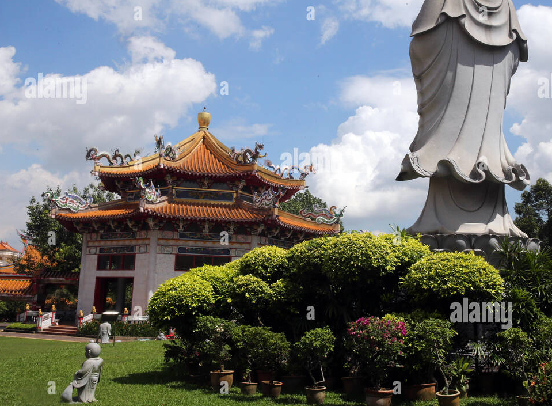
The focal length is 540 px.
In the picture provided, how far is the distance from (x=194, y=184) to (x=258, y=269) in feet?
50.0

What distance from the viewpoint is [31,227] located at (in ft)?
107

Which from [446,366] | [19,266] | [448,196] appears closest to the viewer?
[446,366]

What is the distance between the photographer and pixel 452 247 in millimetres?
10550

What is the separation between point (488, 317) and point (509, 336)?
0.57 meters

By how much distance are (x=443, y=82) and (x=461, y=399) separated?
22.0 feet

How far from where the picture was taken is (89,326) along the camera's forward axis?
71.3 feet

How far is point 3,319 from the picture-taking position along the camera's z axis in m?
26.7

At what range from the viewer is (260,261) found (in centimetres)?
1048

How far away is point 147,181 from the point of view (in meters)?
25.3

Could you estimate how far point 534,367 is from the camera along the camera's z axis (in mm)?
7556

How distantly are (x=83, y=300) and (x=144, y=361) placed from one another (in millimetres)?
12920

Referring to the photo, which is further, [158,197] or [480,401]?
[158,197]

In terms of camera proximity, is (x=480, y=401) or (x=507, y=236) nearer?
(x=480, y=401)

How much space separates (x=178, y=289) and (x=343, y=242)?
3430 millimetres

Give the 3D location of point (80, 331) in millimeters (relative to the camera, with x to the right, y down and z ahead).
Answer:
(-7685, 5049, 21988)

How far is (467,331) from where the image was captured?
8.77 metres

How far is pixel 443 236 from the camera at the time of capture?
420 inches

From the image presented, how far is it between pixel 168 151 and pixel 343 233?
668 inches

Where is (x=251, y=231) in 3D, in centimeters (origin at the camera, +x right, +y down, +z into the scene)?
(-110, 127, 2458)

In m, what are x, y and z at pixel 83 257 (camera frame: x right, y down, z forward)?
(-8.82, 2.50, 25.53)

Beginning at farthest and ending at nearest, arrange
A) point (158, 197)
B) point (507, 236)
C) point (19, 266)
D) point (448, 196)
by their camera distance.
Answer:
point (19, 266)
point (158, 197)
point (448, 196)
point (507, 236)

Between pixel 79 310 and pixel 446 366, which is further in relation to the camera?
pixel 79 310
